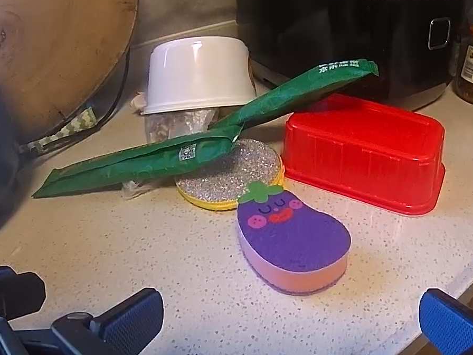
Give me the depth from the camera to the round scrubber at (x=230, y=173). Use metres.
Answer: 0.395 m.
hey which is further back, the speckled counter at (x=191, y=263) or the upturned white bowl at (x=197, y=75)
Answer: The upturned white bowl.
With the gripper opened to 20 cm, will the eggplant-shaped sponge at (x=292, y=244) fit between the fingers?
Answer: Yes.
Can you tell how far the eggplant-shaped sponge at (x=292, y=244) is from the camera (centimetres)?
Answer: 29.9 cm.
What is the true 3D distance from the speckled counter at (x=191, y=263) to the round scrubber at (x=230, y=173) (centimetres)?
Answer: 10.8 cm.
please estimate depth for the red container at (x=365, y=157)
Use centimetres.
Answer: 36.5 cm.
